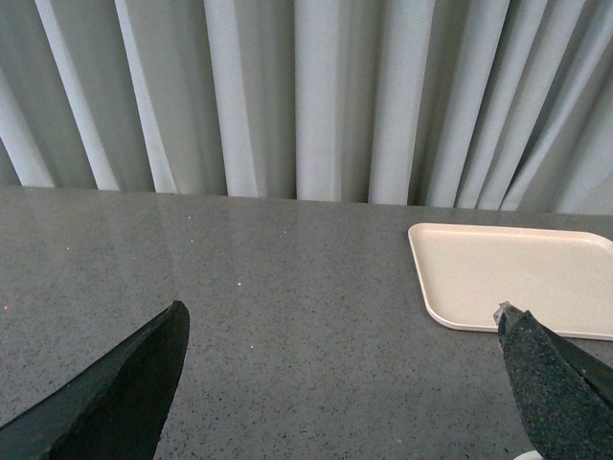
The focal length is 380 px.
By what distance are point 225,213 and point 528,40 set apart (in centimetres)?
51.9

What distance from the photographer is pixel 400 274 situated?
1.682ft

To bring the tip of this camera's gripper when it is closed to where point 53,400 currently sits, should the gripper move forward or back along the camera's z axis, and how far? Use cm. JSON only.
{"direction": "back", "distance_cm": 3.6}

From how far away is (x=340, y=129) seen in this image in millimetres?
626

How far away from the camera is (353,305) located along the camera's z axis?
45.8cm

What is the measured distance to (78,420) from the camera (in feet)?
0.200

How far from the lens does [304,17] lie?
53.0 cm

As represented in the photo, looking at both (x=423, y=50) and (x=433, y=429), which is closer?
(x=433, y=429)

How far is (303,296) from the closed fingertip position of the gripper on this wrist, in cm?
37.4

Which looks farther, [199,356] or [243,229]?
[243,229]

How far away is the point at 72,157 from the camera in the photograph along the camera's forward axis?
0.733 meters

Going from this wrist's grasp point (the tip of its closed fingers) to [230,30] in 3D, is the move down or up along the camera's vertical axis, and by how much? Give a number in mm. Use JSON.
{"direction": "up", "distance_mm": 312}

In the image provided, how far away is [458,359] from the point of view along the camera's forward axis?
1.274 feet

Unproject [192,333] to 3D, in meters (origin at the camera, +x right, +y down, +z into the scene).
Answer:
(-0.123, 0.106, 0.414)

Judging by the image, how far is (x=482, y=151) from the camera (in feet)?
2.034

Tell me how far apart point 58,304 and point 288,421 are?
0.317m

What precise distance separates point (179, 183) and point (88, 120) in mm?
178

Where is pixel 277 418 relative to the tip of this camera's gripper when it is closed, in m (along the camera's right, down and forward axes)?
(-0.033, 0.137, 0.228)

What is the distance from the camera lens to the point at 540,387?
0.083 metres

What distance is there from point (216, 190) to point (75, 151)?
10.94 inches

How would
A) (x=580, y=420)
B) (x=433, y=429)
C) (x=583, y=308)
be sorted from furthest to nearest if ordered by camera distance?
(x=583, y=308) > (x=433, y=429) > (x=580, y=420)

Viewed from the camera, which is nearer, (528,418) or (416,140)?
(528,418)

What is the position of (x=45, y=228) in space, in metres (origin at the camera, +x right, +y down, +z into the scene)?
(-0.421, -0.012, 0.612)

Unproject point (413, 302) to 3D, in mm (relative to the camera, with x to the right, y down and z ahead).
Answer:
(131, 81, 464)

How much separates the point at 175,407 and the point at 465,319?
0.319m

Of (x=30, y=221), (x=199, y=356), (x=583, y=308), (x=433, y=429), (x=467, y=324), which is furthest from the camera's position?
(x=30, y=221)

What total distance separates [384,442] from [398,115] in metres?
0.466
